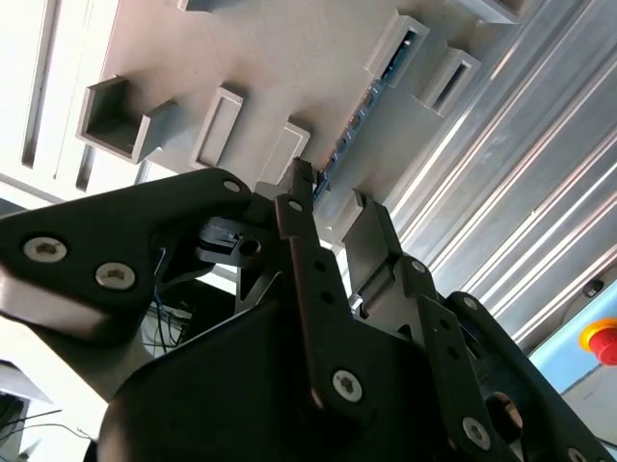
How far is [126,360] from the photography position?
0.069 meters

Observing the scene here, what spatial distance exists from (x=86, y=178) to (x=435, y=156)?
26.0 cm

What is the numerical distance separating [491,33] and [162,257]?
235 mm

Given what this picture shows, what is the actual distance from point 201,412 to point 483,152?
266mm

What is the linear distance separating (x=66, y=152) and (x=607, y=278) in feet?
1.409

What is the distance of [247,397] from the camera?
0.064m

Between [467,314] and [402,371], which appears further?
[467,314]

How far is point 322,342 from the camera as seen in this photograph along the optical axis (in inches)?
2.89

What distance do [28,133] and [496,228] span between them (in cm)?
35.6

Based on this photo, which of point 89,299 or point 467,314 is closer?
point 89,299

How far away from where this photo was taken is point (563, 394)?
343 millimetres

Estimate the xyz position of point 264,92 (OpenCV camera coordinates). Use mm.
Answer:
(-28, -87, 246)

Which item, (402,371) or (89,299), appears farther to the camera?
(402,371)

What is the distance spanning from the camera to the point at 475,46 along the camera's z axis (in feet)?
0.759

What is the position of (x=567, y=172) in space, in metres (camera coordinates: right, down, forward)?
(0.189, -0.040, 0.275)

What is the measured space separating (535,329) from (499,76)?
23.5 centimetres

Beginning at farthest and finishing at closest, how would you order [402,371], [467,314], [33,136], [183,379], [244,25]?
[33,136], [244,25], [467,314], [402,371], [183,379]

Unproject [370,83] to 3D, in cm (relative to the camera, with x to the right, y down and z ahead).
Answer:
(4.0, -9.2, 24.1)

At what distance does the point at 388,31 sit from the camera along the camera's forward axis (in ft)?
0.741

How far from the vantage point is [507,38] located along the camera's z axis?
23.2 cm

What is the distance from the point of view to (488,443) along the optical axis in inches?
2.74

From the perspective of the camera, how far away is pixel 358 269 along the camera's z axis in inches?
5.73

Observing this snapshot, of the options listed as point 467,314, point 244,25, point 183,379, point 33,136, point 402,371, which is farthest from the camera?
point 33,136
